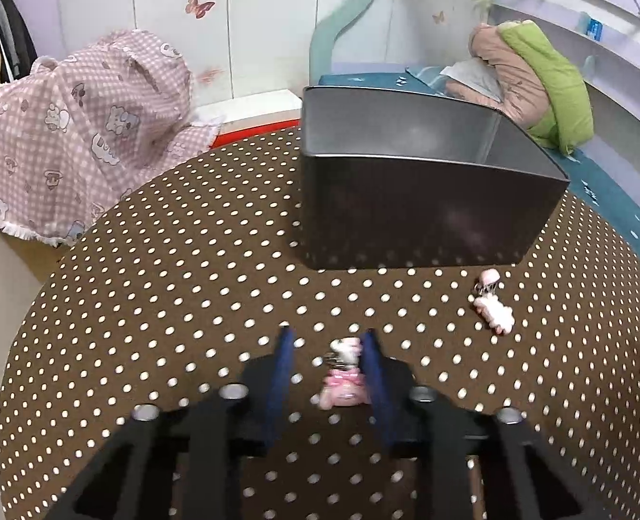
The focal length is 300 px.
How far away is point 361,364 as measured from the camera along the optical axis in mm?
113

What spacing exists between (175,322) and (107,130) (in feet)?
2.266

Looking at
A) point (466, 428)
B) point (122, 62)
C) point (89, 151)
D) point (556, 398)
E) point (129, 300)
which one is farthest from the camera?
point (122, 62)

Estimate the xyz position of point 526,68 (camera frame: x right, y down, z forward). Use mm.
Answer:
(817, -776, 761)

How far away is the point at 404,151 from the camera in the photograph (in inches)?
7.90

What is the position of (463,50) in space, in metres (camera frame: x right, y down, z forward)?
(0.860, -1.291, 1.293)

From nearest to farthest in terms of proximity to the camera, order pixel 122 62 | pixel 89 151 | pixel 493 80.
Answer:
1. pixel 89 151
2. pixel 122 62
3. pixel 493 80

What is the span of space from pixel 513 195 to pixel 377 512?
6.00 inches

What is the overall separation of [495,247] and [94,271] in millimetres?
250

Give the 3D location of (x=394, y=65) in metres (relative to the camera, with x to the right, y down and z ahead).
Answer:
(0.393, -1.054, 1.302)

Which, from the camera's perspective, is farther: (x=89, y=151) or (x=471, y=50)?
(x=471, y=50)

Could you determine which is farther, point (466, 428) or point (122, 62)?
point (122, 62)

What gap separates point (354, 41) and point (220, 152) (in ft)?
4.451

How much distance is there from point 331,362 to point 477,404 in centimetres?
7.1

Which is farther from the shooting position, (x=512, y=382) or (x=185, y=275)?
(x=185, y=275)

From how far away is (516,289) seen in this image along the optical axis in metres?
0.147

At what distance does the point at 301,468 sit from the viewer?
93 millimetres

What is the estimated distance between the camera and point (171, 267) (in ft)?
0.509

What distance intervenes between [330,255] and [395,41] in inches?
62.86

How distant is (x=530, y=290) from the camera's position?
147 millimetres

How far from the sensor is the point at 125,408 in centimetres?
10.1

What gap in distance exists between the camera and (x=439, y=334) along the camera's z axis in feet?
0.431

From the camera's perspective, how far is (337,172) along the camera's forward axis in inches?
4.32
